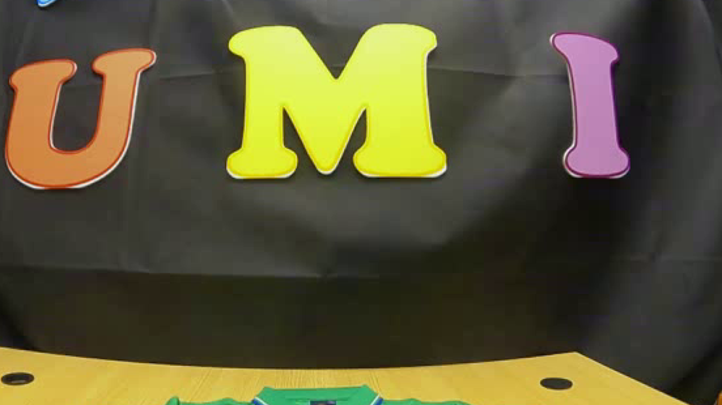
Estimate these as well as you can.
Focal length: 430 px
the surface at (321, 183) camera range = 24.1 inches
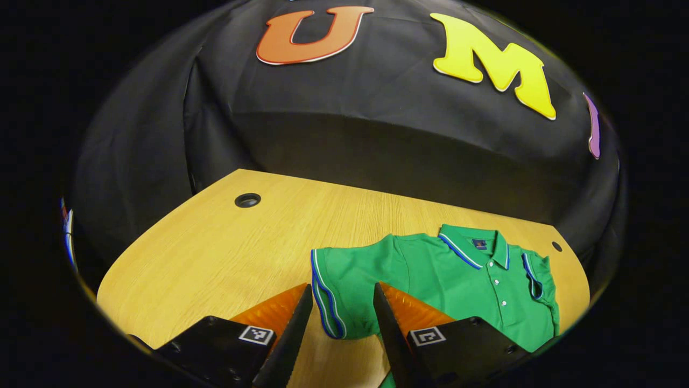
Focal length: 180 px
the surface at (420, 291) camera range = 6.5 inches
